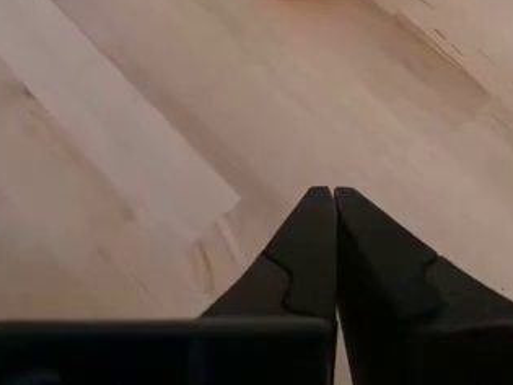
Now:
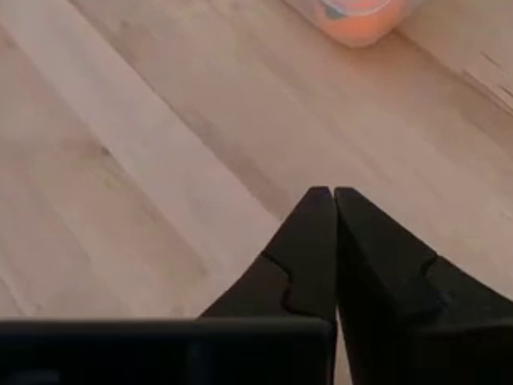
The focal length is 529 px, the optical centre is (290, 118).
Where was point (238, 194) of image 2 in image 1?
[167, 136]
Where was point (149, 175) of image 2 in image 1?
[73, 116]
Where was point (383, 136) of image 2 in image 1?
[316, 77]
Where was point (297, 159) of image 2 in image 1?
[228, 99]
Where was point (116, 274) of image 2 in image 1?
[39, 218]
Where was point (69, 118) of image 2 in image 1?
out of view
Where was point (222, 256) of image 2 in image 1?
[150, 198]
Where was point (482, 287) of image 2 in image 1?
on the gripper
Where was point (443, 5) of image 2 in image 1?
out of view
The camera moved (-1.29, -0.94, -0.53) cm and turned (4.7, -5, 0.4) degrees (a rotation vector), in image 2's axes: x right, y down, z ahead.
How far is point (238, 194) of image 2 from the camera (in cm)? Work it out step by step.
Same point in image 1: (167, 136)
Lens distortion: small
Without the rotation = (167, 136) rotated by (-4.7, 5, -0.4) degrees = (215, 180)
Parallax in x = 215 - 238 = -23 px
Pixels from centre = 215 - 290 = -75 px
Depth = (focal length * move right - pixels from centre * move ahead) / parallax = (529 * (-1.29) - (-75) * (-0.53)) / (-23) = (-682.41 - 39.75) / (-23) = -722.16 / (-23) = 31.4 cm
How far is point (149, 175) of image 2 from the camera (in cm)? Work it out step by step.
Same point in image 1: (73, 116)
Lens distortion: small
Without the rotation = (73, 116) rotated by (-4.7, 5, -0.4) degrees = (125, 160)
Parallax in x = 125 - 149 = -24 px
Pixels from centre = 125 - 290 = -165 px
Depth = (focal length * move right - pixels from centre * move ahead) / parallax = (529 * (-1.29) - (-165) * (-0.53)) / (-24) = (-682.41 - 87.45) / (-24) = -769.86 / (-24) = 32.1 cm
